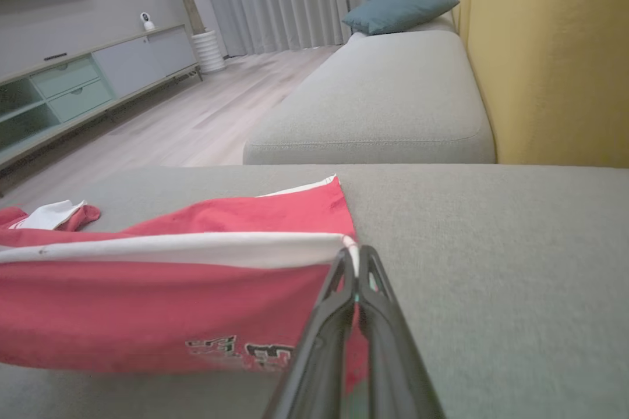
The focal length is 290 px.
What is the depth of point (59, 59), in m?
1.658
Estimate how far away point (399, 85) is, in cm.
71.9
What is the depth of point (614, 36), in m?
0.341
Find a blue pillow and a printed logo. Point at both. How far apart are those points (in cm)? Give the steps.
Blue pillow: at (396, 14), depth ≈ 135.9 cm
Printed logo: at (243, 349), depth ≈ 17.5 cm
Gap in the image plane ≈ 115.9 cm
Depth gap = 135.9 - 17.5 = 118.4 cm
Straight-line distance = √(gap in the image plane² + depth gap²) = √(115.9² + 118.4²) = 165.7 cm
